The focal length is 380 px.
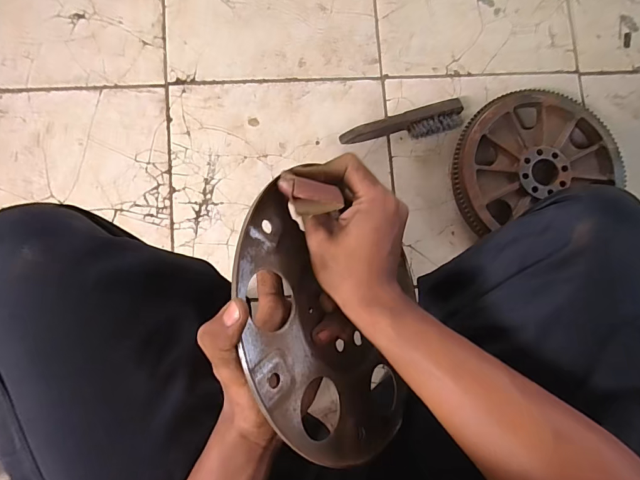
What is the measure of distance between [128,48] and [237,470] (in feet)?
2.437

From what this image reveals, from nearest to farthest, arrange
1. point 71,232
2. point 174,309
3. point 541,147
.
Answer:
point 71,232
point 174,309
point 541,147

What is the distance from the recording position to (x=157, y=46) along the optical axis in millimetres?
727

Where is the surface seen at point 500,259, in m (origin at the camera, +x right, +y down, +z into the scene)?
(0.157, 0.017, 0.326)

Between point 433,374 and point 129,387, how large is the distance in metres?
0.216

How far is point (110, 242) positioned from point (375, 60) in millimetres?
636

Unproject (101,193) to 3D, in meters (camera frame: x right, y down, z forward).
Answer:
(-0.386, -0.082, 0.703)

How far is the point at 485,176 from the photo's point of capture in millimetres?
690

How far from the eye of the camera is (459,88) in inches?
29.17

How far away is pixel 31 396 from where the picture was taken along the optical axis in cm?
25.9

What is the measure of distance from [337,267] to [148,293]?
5.42 inches

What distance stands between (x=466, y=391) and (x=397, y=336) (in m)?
0.060

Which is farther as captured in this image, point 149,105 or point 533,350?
point 149,105

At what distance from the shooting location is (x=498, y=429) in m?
0.256

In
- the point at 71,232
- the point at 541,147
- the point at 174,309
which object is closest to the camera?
the point at 71,232

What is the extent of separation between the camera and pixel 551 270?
28.8 centimetres

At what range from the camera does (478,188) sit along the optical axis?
0.678 meters

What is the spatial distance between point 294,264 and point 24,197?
0.631 m

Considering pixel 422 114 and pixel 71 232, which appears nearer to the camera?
pixel 71 232

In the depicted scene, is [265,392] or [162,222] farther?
[162,222]

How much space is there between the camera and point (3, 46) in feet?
2.362

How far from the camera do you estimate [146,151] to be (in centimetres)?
71.3

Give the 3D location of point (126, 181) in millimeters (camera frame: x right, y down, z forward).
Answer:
(-345, -105, 707)
